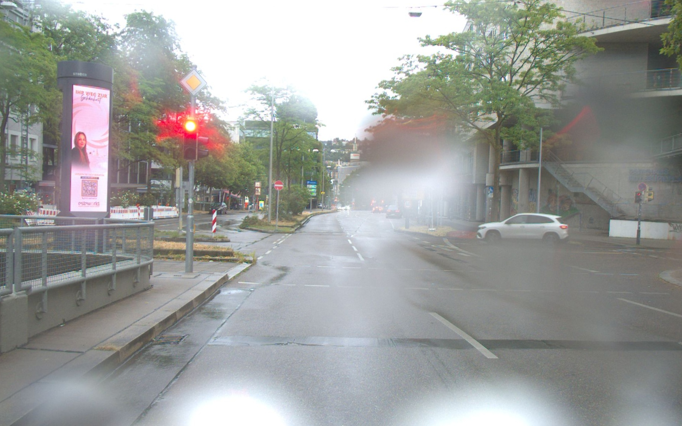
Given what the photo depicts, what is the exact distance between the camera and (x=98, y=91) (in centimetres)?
1663

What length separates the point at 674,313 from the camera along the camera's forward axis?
9.65 meters

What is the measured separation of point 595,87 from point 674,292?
3342 centimetres

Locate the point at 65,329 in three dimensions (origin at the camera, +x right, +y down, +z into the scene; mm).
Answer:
(-3086, 1239, 6731)

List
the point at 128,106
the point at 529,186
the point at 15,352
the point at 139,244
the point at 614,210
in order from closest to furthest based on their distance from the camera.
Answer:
the point at 15,352 → the point at 139,244 → the point at 614,210 → the point at 529,186 → the point at 128,106

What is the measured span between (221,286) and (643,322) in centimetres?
725

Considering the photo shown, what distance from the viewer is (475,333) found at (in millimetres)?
7668

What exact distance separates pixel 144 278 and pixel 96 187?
8.05 metres

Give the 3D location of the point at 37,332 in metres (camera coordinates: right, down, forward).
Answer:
(-3.20, 1.20, 6.35)

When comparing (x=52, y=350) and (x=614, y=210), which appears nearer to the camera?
(x=52, y=350)

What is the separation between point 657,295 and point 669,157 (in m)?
30.5

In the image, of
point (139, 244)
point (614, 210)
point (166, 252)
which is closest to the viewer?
point (139, 244)

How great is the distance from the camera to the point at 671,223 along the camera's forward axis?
36.0 m

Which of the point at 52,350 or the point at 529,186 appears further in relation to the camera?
the point at 529,186

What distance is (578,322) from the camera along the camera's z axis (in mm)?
8624

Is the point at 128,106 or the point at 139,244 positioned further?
the point at 128,106

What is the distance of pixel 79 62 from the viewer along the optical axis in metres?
16.1

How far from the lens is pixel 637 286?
519 inches

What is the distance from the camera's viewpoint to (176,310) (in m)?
8.24

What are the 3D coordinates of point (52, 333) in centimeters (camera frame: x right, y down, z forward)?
(-311, 124, 647)

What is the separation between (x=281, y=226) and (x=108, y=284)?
33.7 meters

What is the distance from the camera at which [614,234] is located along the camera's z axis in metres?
37.9

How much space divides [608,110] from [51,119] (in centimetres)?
3679
